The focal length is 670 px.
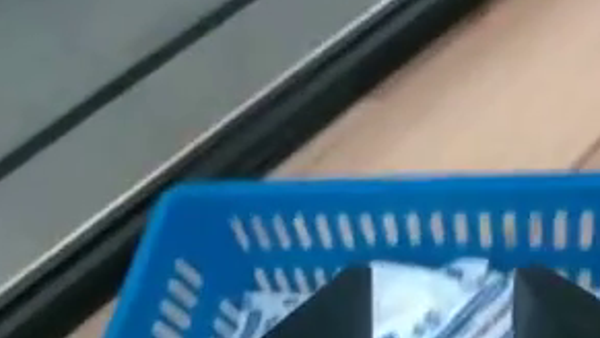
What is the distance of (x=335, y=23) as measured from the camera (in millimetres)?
1832

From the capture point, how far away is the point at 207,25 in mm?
2015

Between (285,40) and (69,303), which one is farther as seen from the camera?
(285,40)

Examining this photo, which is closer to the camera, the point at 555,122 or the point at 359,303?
the point at 359,303

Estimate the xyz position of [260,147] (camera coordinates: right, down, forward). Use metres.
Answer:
(-0.015, -0.009, 0.284)

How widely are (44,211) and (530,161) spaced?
1602mm

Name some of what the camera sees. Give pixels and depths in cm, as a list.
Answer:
- blue basket (423, 227): 18.2 cm

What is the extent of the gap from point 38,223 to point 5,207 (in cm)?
13.8

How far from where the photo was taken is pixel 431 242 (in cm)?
18.4

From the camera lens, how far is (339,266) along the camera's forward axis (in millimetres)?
201

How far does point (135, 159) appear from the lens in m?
1.710

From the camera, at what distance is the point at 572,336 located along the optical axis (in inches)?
3.03

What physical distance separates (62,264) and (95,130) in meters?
1.630

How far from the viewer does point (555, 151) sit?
0.252 metres

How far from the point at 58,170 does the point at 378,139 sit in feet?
5.328

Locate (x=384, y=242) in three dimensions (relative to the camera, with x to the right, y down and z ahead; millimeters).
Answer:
(25, 21, 190)

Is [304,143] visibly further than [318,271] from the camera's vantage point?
Yes

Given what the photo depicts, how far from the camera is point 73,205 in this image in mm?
1668
